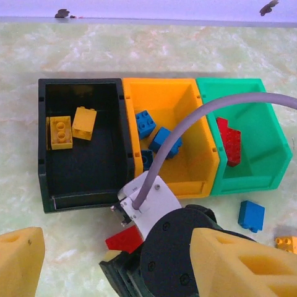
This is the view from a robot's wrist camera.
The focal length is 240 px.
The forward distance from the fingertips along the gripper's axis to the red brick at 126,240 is 163 millimeters.
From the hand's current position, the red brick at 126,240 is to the right.
